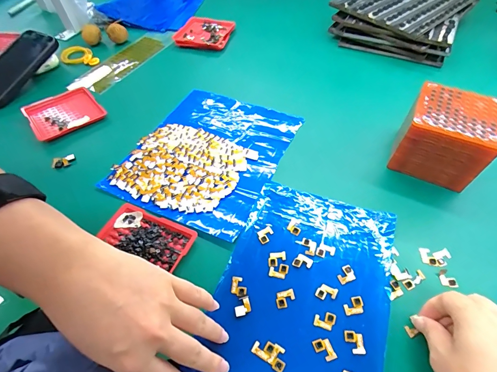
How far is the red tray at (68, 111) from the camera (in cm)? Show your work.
Edges: (30, 127), (95, 99)
Real size ≈ 10.9 cm
Apparent size = √((95 - 30)² + (127 - 99)²) = 71 px
Focal length ≈ 300 px
Depth = focal length · real size / apparent size = 300 · 10.9 / 71 = 46.1 cm
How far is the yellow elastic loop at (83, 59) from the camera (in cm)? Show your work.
Edges: (60, 56), (99, 59)
Real size ≈ 7.3 cm
Apparent size = √((99 - 60)² + (59 - 56)²) = 39 px
Depth = focal length · real size / apparent size = 300 · 7.3 / 39 = 56.2 cm
